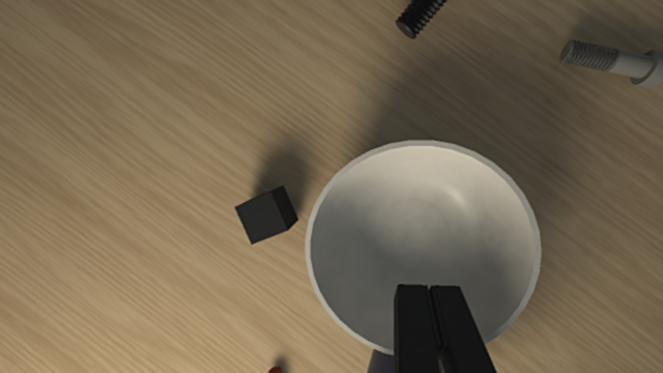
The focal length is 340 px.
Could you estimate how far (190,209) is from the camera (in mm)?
253

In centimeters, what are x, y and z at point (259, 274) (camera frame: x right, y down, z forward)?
(-5.3, 6.5, 25.2)

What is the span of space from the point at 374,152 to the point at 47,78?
25.6cm

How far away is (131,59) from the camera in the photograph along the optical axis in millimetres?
241

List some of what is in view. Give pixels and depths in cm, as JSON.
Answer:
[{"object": "cube", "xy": [266, 214], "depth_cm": 21.4}, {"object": "bowl", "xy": [421, 237], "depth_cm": 22.4}, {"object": "bolt", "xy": [616, 61], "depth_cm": 18.1}]

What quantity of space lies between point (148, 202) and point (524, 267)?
0.841 ft

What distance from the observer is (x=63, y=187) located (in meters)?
0.267

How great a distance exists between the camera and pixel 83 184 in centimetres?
26.4

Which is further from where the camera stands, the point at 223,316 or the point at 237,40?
the point at 223,316

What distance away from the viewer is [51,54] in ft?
0.822

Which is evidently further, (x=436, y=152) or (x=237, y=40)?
(x=237, y=40)

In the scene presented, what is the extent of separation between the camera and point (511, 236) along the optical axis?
0.193 meters

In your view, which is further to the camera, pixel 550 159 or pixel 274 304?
pixel 274 304

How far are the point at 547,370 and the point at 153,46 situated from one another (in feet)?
1.146

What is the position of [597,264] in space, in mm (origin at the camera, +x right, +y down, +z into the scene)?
(167, 49, 213)

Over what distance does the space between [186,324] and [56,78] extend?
212 mm

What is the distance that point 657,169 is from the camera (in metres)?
0.199

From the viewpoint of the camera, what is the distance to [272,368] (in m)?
0.259
